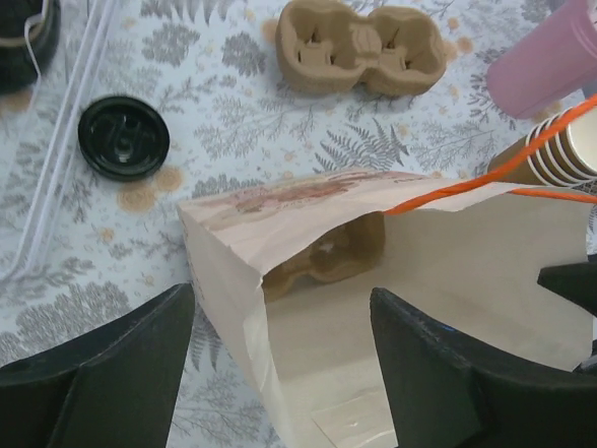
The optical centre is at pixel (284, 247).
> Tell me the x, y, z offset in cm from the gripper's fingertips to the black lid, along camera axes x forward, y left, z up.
27.7, 17.1, 13.4
